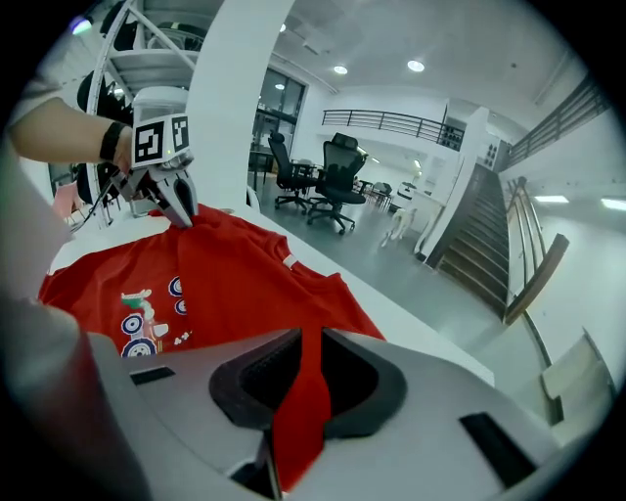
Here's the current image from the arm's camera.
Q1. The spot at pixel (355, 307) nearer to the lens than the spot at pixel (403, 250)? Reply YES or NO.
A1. YES

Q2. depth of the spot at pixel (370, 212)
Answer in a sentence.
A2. The z-distance from the camera to the spot at pixel (370, 212) is 121.4 inches.

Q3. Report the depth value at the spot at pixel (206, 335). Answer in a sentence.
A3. The photo places the spot at pixel (206, 335) at a depth of 4.6 inches.

